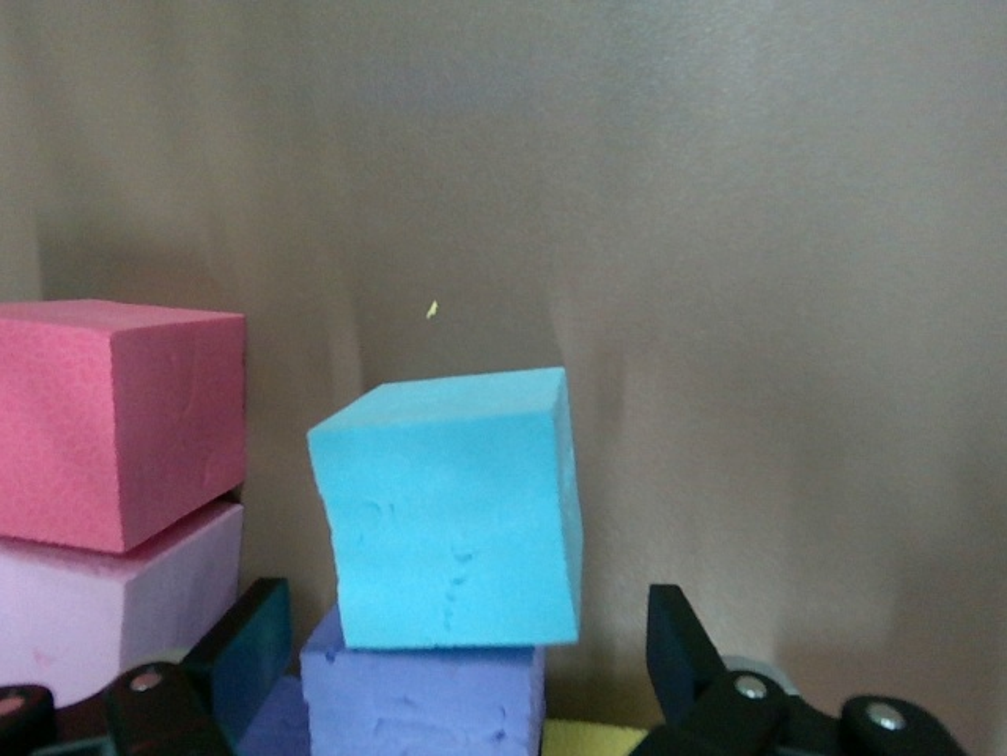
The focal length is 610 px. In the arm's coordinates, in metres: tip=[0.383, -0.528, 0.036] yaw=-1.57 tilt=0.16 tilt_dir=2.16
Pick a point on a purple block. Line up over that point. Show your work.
Purple block: pixel (422, 701)
Going straight down, the gripper lands at: (470, 615)
Gap right in the picture ≈ -0.010 m
Gap up in the picture ≈ -0.016 m
Picture right, in the arm's axes = (cos(yaw), sin(yaw)) = (cos(-1.57), sin(-1.57)) = (0.001, -1.000)
Picture up, in the arm's axes = (-sin(yaw), cos(yaw)) = (1.000, 0.001)
Move = gap right × picture right + gap up × picture up = -0.010 × (0.001, -1.000) + (-0.016) × (1.000, 0.001) = (-0.016, 0.010) m
New position = tip + move = (0.383, -0.528) + (-0.016, 0.010) = (0.367, -0.518) m
Length of the move = √((-0.016)² + 0.010²) = 0.019 m
Lined up before moving (within 0.02 m)? 0.019 < 0.02, so yes
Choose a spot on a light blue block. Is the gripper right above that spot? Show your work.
Light blue block: pixel (449, 512)
Going straight down, the gripper lands at: (470, 615)
Gap right in the picture ≈ -0.001 m
Gap up in the picture ≈ 0.036 m
Picture right, in the arm's axes = (cos(yaw), sin(yaw)) = (cos(-1.57), sin(-1.57)) = (0.001, -1.000)
Picture up, in the arm's axes = (-sin(yaw), cos(yaw)) = (1.000, 0.001)
Move = gap right × picture right + gap up × picture up = -0.001 × (0.001, -1.000) + 0.036 × (1.000, 0.001) = (0.036, 0.001) m
New position = tip + move = (0.383, -0.528) + (0.036, 0.001) = (0.419, -0.527) m
Length of the move = √(0.036² + 0.001²) = 0.036 m
Lined up (within 0.02 m)? 0.036 ≥ 0.02, so no
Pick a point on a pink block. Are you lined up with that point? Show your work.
Pink block: pixel (110, 607)
Going straight down, the gripper lands at: (470, 615)
Gap right in the picture ≈ -0.096 m
Gap up in the picture ≈ 0.005 m
Picture right, in the arm's axes = (cos(yaw), sin(yaw)) = (cos(-1.57), sin(-1.57)) = (0.001, -1.000)
Picture up, in the arm's axes = (-sin(yaw), cos(yaw)) = (1.000, 0.001)
Move = gap right × picture right + gap up × picture up = -0.096 × (0.001, -1.000) + 0.005 × (1.000, 0.001) = (0.005, 0.096) m
New position = tip + move = (0.383, -0.528) + (0.005, 0.096) = (0.388, -0.432) m
Length of the move = √(0.005² + 0.096²) = 0.096 m
Lined up (within 0.02 m)? 0.096 ≥ 0.02, so no
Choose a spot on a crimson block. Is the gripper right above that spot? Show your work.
Crimson block: pixel (114, 418)
Going straight down, the gripper lands at: (470, 615)
Gap right in the picture ≈ -0.086 m
Gap up in the picture ≈ 0.057 m
Picture right, in the arm's axes = (cos(yaw), sin(yaw)) = (cos(-1.57), sin(-1.57)) = (0.001, -1.000)
Picture up, in the arm's axes = (-sin(yaw), cos(yaw)) = (1.000, 0.001)
Move = gap right × picture right + gap up × picture up = -0.086 × (0.001, -1.000) + 0.057 × (1.000, 0.001) = (0.057, 0.086) m
New position = tip + move = (0.383, -0.528) + (0.057, 0.086) = (0.440, -0.442) m
Length of the move = √(0.057² + 0.086²) = 0.103 m
Lined up (within 0.02 m)? 0.103 ≥ 0.02, so no
